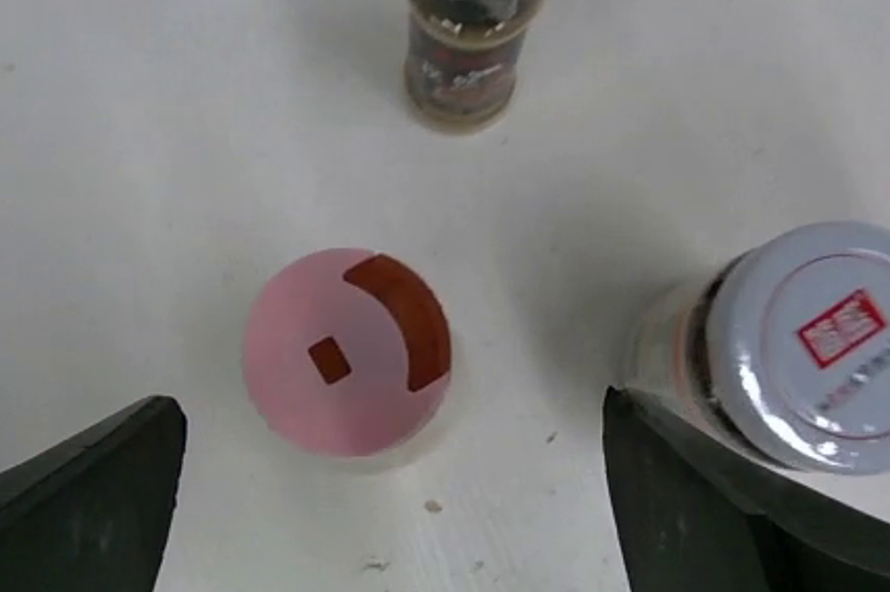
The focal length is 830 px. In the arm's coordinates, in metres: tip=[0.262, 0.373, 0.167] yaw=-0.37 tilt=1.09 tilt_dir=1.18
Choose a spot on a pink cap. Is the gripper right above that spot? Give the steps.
Pink cap: at (347, 351)
Spot straight below the gripper: (391, 421)
Gap right in the picture ≈ -0.009 m
Gap up in the picture ≈ 0.016 m
Picture right, in the arm's axes = (cos(yaw), sin(yaw)) = (cos(-0.37), sin(-0.37)) = (0.932, -0.362)
Picture up, in the arm's axes = (-sin(yaw), cos(yaw)) = (0.362, 0.932)
Move = gap right × picture right + gap up × picture up = -0.009 × (0.932, -0.362) + 0.016 × (0.362, 0.932) = (-0.003, 0.018) m
Goal = tip + move = (0.262, 0.373) + (-0.003, 0.018) = (0.259, 0.391) m
Distance to move = √((-0.003)² + 0.018²) = 0.018 m
Lined up (within 0.02 m)? 0.018 < 0.02, so yes
